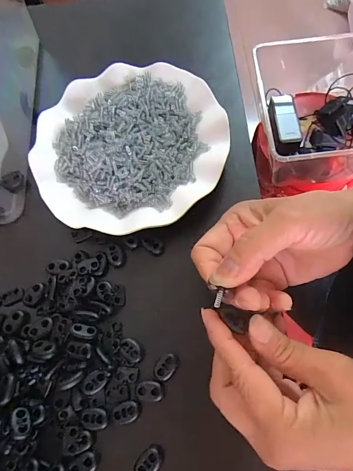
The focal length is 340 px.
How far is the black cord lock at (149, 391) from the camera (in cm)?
25.6
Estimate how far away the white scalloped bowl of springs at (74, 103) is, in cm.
32.5
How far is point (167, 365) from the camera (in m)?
0.260
